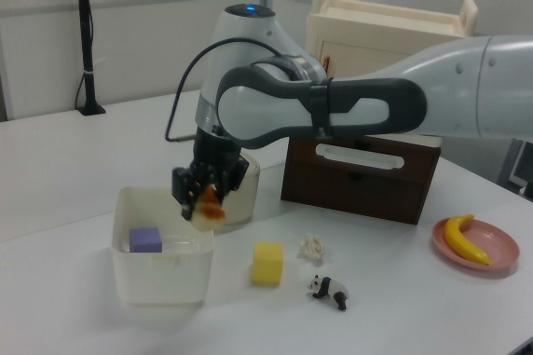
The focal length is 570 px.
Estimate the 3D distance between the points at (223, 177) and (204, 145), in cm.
8.0
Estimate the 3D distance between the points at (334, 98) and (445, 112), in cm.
12.0
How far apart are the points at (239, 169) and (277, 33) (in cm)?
26.2
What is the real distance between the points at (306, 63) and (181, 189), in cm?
27.7
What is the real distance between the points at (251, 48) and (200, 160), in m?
0.20
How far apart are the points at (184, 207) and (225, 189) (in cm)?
7.8
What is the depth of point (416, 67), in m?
0.61
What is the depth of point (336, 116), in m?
0.64
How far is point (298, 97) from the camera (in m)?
0.65
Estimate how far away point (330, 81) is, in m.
0.64
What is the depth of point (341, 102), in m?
0.63
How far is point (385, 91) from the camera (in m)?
0.61
